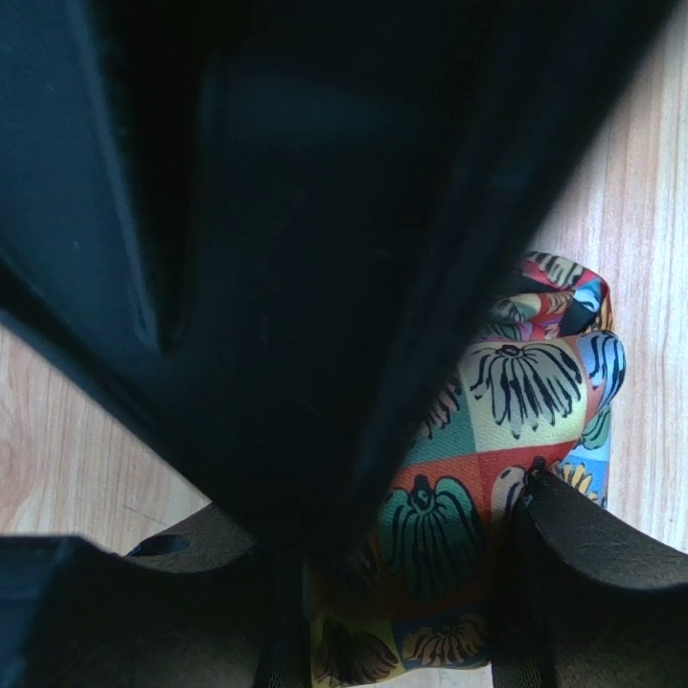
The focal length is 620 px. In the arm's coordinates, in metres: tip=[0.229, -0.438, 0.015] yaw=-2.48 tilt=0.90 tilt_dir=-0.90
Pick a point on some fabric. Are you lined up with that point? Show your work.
Fabric: at (521, 413)
Going straight down, the gripper lands at: (409, 430)
Error right in the image: about 0.018 m
Error up in the image: about 0.008 m
Image right, in the arm's axes = (cos(yaw), sin(yaw)) = (cos(-2.48), sin(-2.48)) = (-0.789, -0.614)
Image up, in the arm's axes = (-sin(yaw), cos(yaw)) = (0.614, -0.789)
Move = error right * image right + error up * image up = 0.018 * (-0.789, -0.614) + 0.008 * (0.614, -0.789) = (-0.009, -0.017) m
Goal = tip + move = (0.229, -0.438) + (-0.009, -0.017) = (0.220, -0.455) m
Length of the move = sqrt((-0.009)^2 + (-0.017)^2) = 0.019 m
Lined up (within 0.02 m)? 0.019 < 0.02, so yes
